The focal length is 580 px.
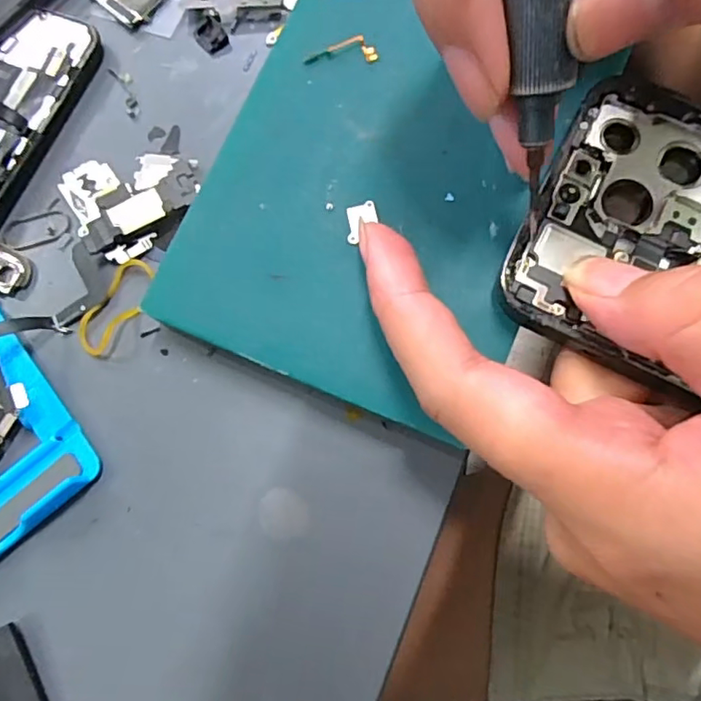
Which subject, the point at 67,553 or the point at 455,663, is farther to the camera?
the point at 455,663

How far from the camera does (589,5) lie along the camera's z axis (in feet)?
0.370

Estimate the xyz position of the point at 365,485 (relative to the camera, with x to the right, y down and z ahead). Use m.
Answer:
(0.004, 0.040, 0.172)

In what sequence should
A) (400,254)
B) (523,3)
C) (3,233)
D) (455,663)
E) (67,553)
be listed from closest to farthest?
(523,3), (400,254), (67,553), (3,233), (455,663)

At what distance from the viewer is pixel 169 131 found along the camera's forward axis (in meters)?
0.208

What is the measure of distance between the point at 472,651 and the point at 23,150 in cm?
36.6

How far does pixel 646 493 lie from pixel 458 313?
0.070 m

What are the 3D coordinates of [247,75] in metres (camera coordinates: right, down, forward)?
(-0.038, -0.100, 0.211)

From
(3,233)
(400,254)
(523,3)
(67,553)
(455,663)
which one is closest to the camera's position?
(523,3)

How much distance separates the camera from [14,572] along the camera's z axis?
17.4cm

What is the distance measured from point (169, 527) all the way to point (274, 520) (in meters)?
0.033

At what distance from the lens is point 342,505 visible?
170 mm

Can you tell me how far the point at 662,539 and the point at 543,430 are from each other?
2.9cm

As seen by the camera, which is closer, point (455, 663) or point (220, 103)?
point (220, 103)

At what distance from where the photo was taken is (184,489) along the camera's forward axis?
177 mm

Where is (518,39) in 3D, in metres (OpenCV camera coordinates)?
(0.035, -0.064, 0.121)

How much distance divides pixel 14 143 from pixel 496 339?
0.179 m

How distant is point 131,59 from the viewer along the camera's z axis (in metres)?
0.218

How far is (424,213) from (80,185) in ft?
0.403

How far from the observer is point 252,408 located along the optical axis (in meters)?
0.181

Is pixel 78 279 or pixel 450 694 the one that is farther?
pixel 450 694

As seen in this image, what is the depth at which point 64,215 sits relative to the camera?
204 millimetres

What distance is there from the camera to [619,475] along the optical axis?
11.7 centimetres
